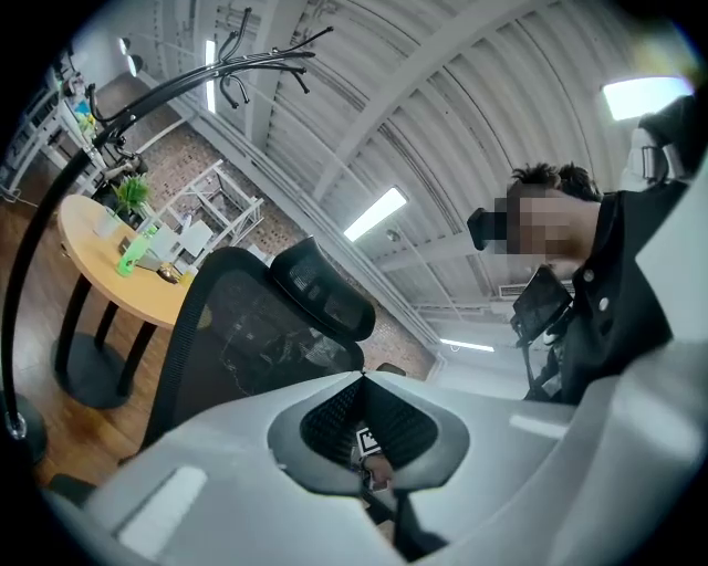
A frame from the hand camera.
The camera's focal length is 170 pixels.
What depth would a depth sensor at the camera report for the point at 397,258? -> 2.78 m.
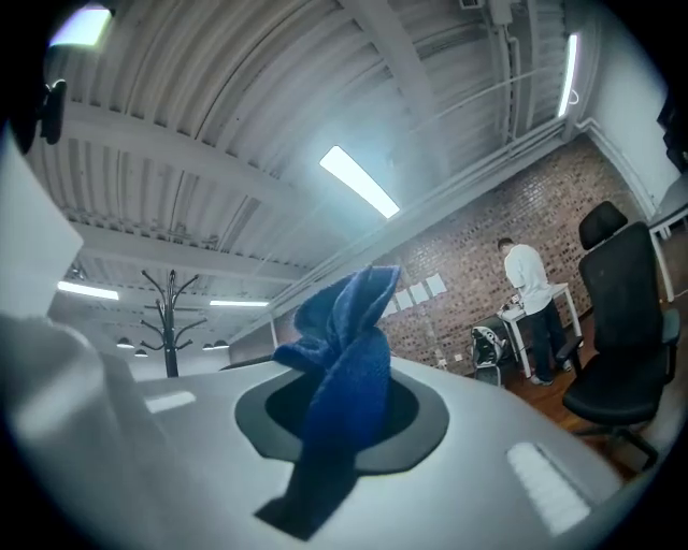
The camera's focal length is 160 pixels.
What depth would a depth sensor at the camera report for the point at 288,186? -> 1.70 m.
